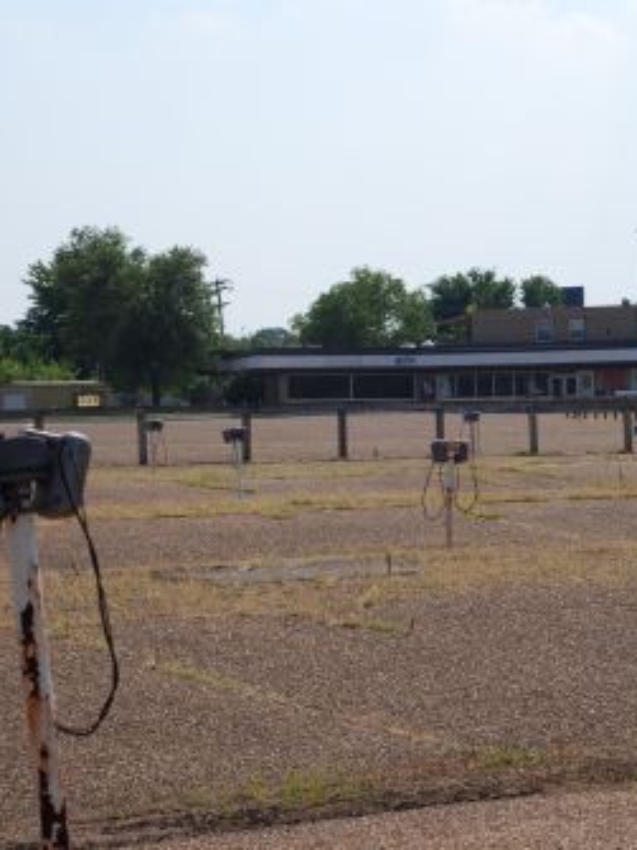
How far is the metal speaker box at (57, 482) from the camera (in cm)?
651.6
